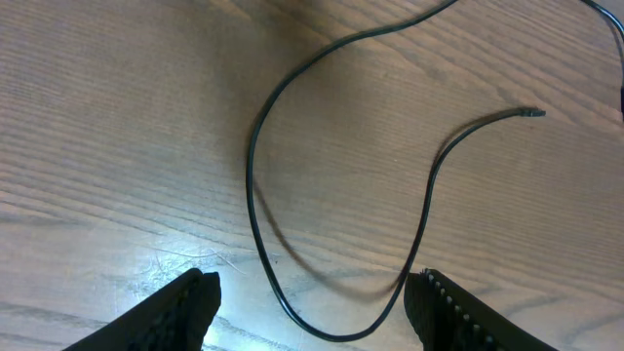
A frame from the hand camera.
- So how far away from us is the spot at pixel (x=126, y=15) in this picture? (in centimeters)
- roughly 23 centimeters
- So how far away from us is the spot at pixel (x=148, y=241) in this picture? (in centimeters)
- roughly 24 centimeters
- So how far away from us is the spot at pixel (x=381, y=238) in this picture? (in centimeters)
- roughly 28 centimeters
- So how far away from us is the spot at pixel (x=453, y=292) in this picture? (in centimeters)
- roughly 8 centimeters
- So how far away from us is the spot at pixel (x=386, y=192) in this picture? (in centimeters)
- roughly 28 centimeters
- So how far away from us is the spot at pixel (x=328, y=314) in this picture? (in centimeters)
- roughly 27 centimeters
